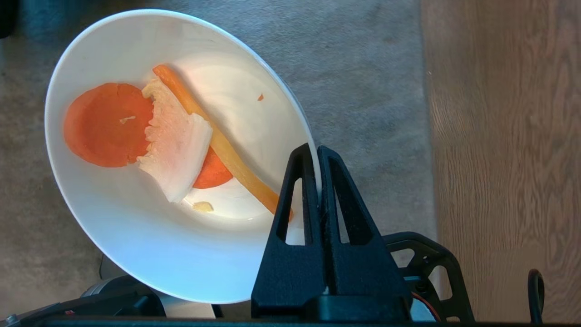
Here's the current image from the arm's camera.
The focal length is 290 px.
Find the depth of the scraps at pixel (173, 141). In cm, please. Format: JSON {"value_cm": 15.0}
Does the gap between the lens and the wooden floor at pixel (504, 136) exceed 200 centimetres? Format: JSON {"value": false}
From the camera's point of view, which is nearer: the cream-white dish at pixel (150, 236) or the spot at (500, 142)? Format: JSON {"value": "cream-white dish at pixel (150, 236)"}
